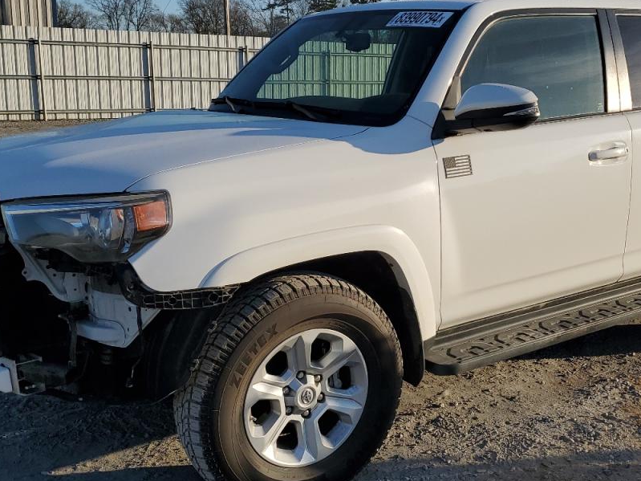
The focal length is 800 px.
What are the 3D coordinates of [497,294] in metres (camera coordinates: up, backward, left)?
(-0.25, -3.64, -0.82)

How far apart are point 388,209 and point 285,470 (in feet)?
3.56

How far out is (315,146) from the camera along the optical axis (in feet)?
10.4

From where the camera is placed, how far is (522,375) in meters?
4.46

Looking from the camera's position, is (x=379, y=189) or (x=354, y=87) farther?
(x=354, y=87)

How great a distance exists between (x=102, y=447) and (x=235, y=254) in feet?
4.66

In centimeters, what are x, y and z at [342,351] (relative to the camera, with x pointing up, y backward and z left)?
(-43, -314, -9)

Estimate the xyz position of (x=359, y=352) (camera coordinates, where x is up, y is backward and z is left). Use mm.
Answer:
(-445, -3169, -154)

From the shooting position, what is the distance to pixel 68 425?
12.9 feet

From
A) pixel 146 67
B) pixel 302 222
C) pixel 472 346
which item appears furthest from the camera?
pixel 146 67

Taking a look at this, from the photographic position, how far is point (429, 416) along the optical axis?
3.95m

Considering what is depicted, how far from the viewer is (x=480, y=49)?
3.66 m

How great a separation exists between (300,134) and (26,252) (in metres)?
1.14

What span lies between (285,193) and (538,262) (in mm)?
1428

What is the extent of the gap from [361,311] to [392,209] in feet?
1.41

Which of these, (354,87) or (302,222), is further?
(354,87)

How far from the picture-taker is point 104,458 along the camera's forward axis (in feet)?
11.8

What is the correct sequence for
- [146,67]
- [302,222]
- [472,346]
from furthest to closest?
[146,67]
[472,346]
[302,222]

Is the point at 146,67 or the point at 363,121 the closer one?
the point at 363,121

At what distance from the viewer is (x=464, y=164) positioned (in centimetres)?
342

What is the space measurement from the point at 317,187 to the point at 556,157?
4.36 feet

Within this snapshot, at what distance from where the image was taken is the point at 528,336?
365cm

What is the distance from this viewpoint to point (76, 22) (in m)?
59.8
